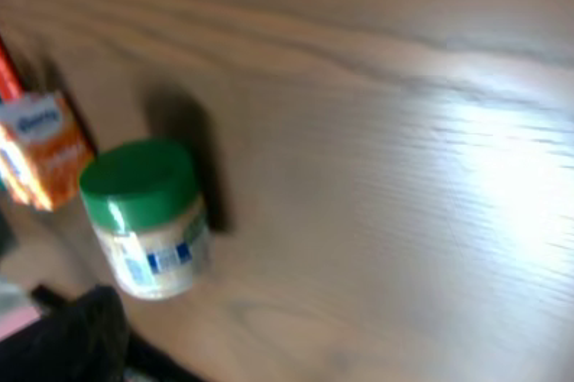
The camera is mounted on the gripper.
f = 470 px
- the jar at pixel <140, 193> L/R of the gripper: left
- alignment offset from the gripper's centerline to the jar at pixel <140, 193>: 119 mm left, 62 mm down
